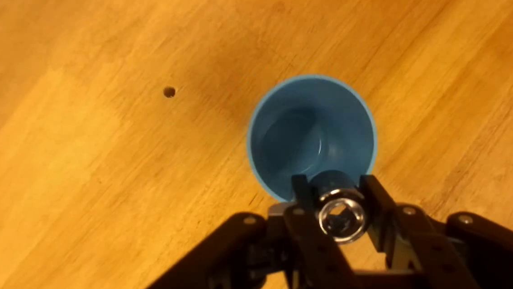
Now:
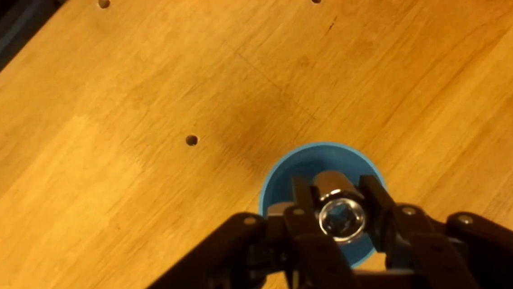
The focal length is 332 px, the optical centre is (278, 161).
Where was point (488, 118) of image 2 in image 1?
[468, 60]
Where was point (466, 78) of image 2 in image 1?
[445, 20]
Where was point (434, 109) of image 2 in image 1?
[414, 53]
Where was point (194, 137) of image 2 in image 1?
[172, 88]
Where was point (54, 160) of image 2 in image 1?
[31, 116]
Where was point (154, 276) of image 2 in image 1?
[139, 229]
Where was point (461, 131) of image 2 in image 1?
[441, 74]
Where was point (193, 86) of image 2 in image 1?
[168, 36]
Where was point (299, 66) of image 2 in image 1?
[275, 13]
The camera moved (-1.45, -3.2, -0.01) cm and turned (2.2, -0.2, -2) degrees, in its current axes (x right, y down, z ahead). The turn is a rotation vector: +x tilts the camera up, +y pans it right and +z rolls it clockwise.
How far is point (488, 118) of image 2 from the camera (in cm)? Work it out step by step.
Match in image 1: (468, 60)
Lens distortion: small
Corrected for the turn = (468, 60) rotated by (-2.2, 0.2, 2) degrees = (471, 80)
Shift in y = 80 - 118 = -38 px
Pixels from centre = 80 - 161 = -81 px
Depth = (focal length * move down - pixels from centre * move ahead) / shift = (332 * (-3.2) - (-81) * (-0.01)) / (-38) = (-1062.4 - 0.81) / (-38) = -1063.21 / (-38) = 28.0 cm
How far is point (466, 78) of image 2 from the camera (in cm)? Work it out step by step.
Match in image 1: (445, 20)
Lens distortion: small
Corrected for the turn = (445, 20) rotated by (-2.2, 0.2, 2) degrees = (448, 40)
Shift in y = 40 - 78 = -38 px
Pixels from centre = 40 - 161 = -121 px
Depth = (focal length * move down - pixels from centre * move ahead) / shift = (332 * (-3.2) - (-121) * (-0.01)) / (-38) = (-1062.4 - 1.21) / (-38) = -1063.61 / (-38) = 28.0 cm
